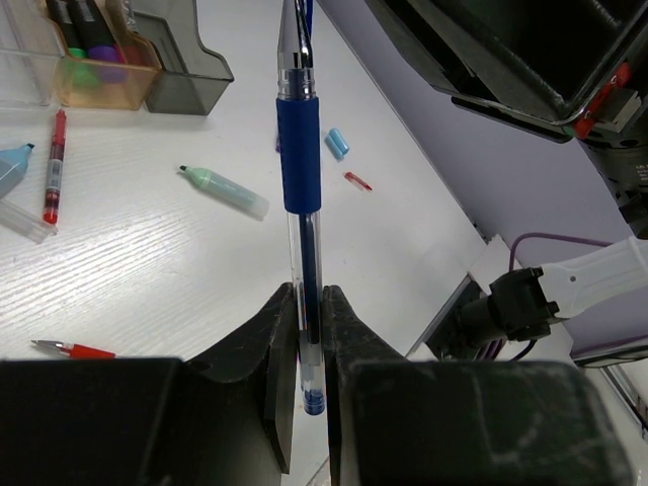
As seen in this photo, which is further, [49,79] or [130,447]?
[49,79]

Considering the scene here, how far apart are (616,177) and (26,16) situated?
1.551ft

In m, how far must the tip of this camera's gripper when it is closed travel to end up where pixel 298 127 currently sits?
0.07

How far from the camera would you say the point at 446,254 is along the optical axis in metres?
0.66

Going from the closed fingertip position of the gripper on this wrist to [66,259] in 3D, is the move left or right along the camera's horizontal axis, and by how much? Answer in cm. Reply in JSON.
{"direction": "left", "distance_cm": 20.0}

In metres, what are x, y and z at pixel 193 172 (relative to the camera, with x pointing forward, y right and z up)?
(0.411, -0.138, 0.079)

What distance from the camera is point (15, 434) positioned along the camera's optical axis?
0.101 feet

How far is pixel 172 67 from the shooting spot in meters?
0.47

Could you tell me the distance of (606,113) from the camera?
0.10m

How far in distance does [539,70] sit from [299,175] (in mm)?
63

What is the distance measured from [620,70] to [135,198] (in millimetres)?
370

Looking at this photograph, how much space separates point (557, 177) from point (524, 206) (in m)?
0.08

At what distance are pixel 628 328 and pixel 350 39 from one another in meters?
0.79

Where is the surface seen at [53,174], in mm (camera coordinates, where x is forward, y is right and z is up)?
(325, -227, 61)

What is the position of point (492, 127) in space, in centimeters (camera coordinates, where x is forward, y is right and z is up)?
(74.4, 31.3, 23.0)

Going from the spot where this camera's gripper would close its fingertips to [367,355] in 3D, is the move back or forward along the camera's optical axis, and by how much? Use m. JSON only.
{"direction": "back", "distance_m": 0.069}

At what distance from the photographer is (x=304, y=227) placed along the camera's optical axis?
10.9 centimetres

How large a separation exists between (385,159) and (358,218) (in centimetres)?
16.6

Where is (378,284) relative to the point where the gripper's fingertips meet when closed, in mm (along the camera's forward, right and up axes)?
(378, 74, -31)

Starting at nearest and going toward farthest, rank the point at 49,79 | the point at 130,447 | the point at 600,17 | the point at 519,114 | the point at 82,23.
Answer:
the point at 130,447 < the point at 600,17 < the point at 519,114 < the point at 49,79 < the point at 82,23

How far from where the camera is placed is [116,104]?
39.1 centimetres

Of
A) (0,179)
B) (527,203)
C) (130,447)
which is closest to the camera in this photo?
(130,447)

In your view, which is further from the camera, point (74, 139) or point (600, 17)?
point (74, 139)

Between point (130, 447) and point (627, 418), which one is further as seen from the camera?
point (627, 418)

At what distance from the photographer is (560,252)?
2.485 feet

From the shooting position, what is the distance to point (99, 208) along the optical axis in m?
0.34

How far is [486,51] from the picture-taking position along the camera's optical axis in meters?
0.09
